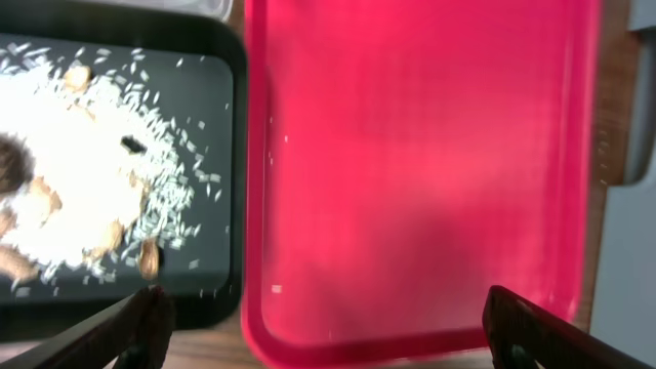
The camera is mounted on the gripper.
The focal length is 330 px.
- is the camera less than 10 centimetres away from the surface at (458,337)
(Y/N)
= N.
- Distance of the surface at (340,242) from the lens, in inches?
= 10.1
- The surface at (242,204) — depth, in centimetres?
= 21.6
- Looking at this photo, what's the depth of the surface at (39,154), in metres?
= 0.201
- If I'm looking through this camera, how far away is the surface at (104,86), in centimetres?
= 21.2
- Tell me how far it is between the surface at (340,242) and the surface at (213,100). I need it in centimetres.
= 13.8
